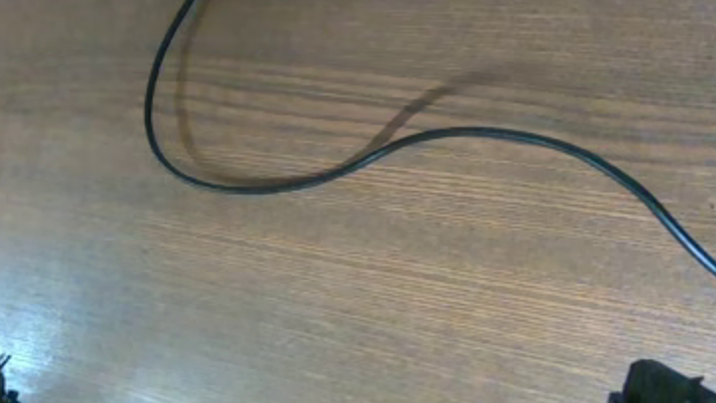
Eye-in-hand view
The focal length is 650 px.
Input: From where this photo was taken, how far away is the spot at pixel (308, 274), in centimetres? Roughly is fine.
Output: 36 cm
Input: Which sits in front relative to the camera, the spot at pixel (359, 128) or the spot at pixel (695, 185)?
Output: the spot at pixel (695, 185)
Input: Need depth of the spot at pixel (54, 282) from the camera. Give it in centimetres. Roughly is fine.
Output: 41 cm
Input: Please estimate how far the spot at pixel (359, 128) lies from the spot at pixel (615, 64). Give it in centimetres. Roughly is fine.
Output: 13 cm
Input: Which lies at a shorter distance from the camera: the spot at pixel (322, 82) or the spot at pixel (699, 141)?
Output: the spot at pixel (699, 141)
Input: Estimate the distance that separates the spot at pixel (699, 141) and the spot at pixel (54, 282). Give it in centimetres. Roughly is fine.
Output: 38 cm
Input: I'd like the distance from the camera to the spot at pixel (615, 64). Give it in centimetres. Roughly is fine.
Output: 32 cm
